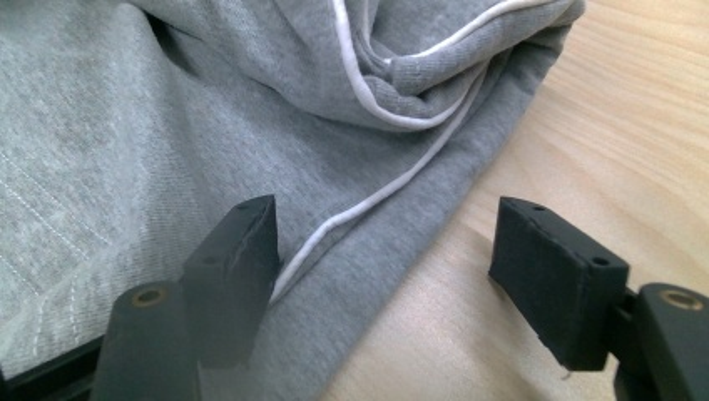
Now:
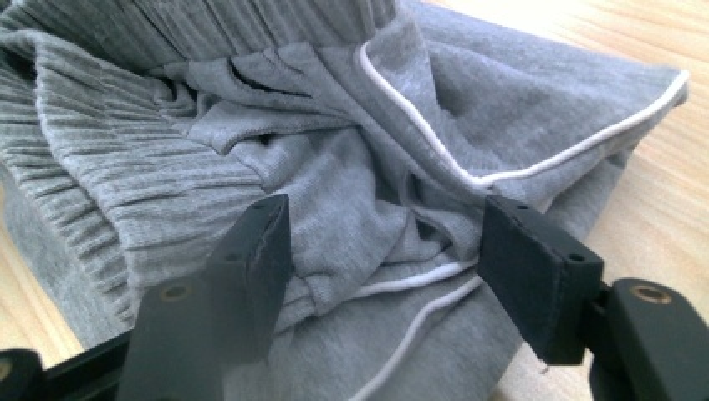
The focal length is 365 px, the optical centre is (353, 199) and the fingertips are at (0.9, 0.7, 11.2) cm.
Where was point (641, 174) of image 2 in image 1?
[549, 104]
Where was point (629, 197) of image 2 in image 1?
[538, 125]
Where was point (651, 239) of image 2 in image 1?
[556, 161]
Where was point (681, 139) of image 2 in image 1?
[586, 73]
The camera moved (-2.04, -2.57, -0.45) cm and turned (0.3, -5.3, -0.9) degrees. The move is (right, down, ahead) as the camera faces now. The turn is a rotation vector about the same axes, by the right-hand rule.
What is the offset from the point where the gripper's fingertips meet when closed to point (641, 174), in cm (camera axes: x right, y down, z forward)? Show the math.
In image 1: (549, 104)
Lens distortion: small
With the camera's turn undone = (549, 104) rotated by (-0.3, 5.3, 0.9) degrees = (596, 104)
Parallax in y = 104 - 174 = -70 px
Pixels from centre = 104 - 199 = -95 px
Depth = (focal length × move down - pixels from centre × move ahead) / parallax = (365 × (-2.57) - (-95) × (-0.45)) / (-70) = (-938.05 - 42.75) / (-70) = -980.8 / (-70) = 14.0 cm
Right of the camera ≈ 11.2 cm
Down from the camera ≈ -1.0 cm
Offset = (right, down, depth) - fingertips = (11.2, -1.0, 14.0) - (0.9, 0.7, 11.2) = (10.3, -1.7, 2.8) cm
Between the fingers? no
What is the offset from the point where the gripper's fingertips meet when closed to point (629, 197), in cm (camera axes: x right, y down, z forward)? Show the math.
In image 1: (538, 125)
Lens distortion: small
With the camera's turn undone = (538, 125) rotated by (-0.3, 5.3, 0.9) degrees = (584, 126)
Parallax in y = 126 - 197 = -71 px
Pixels from centre = 126 - 199 = -73 px
Depth = (focal length × move down - pixels from centre × move ahead) / parallax = (365 × (-2.57) - (-73) × (-0.45)) / (-71) = (-938.05 - 32.85) / (-71) = -970.9 / (-71) = 13.7 cm
Right of the camera = (x - centre x) × depth / focal length = (629 - 353) × 13.7 / 365 = 10.4 cm
Down from the camera = (y - centre y) × depth / focal length = (197 - 199) × 13.7 / 365 = -0.1 cm
Offset = (right, down, depth) - fingertips = (10.4, -0.1, 13.7) - (0.9, 0.7, 11.2) = (9.5, -0.8, 2.5) cm
Between the fingers? no
